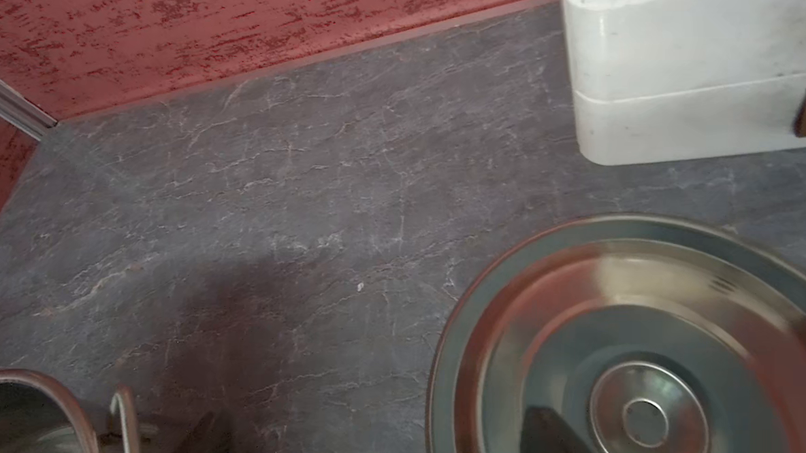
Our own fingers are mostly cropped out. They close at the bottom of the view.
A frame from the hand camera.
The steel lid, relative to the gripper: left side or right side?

right

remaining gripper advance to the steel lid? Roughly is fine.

approx. 4 inches

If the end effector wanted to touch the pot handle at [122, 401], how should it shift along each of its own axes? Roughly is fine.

left: 5 inches / down: 4 inches / forward: 4 inches

